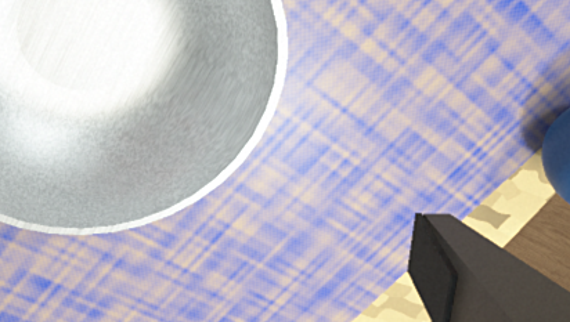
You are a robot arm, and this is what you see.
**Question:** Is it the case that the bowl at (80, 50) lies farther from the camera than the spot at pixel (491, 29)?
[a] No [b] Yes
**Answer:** [a] No

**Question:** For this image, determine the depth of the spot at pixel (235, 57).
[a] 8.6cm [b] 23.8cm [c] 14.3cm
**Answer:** [b] 23.8cm

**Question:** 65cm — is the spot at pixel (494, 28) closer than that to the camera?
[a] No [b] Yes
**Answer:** [b] Yes

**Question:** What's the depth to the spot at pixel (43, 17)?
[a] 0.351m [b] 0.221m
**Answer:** [b] 0.221m

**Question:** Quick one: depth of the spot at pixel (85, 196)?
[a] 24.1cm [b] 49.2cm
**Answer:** [a] 24.1cm

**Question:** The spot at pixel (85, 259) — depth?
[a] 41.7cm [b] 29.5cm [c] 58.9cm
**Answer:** [b] 29.5cm

